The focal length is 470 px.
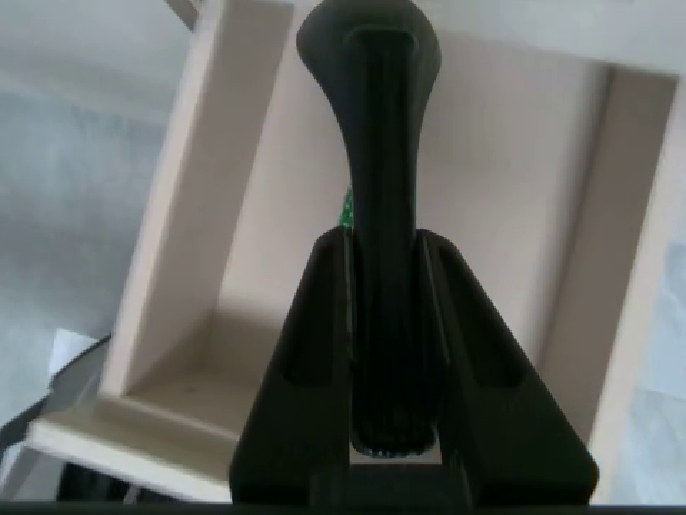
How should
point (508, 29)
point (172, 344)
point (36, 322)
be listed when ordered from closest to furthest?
point (508, 29) < point (172, 344) < point (36, 322)

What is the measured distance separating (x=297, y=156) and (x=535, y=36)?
0.257 metres

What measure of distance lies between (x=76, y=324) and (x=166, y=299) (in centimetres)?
72.8

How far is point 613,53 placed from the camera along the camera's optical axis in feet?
0.987

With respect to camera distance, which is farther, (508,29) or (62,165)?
(62,165)

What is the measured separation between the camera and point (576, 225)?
44.5 centimetres

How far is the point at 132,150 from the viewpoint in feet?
3.210

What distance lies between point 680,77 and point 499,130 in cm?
16.7

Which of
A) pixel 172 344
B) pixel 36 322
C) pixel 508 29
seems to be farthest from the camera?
pixel 36 322

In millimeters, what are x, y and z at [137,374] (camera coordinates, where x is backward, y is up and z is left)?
(-360, -90, 158)

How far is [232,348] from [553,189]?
36.3 cm

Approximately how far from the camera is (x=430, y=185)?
474 mm

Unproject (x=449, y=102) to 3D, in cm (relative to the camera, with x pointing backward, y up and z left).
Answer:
(-47.0, 15.7, -10.8)

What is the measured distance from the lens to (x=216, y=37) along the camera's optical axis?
35.7 cm

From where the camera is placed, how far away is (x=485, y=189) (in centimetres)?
46.7

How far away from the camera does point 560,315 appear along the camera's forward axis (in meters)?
0.430

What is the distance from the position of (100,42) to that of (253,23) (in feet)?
0.620

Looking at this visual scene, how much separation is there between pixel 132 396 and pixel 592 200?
0.426m

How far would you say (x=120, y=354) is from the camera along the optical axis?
0.347 m

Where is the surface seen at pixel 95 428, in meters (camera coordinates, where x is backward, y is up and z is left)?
(-0.332, -0.122, 0.176)

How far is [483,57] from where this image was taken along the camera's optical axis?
0.459 metres

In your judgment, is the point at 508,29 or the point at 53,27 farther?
the point at 53,27
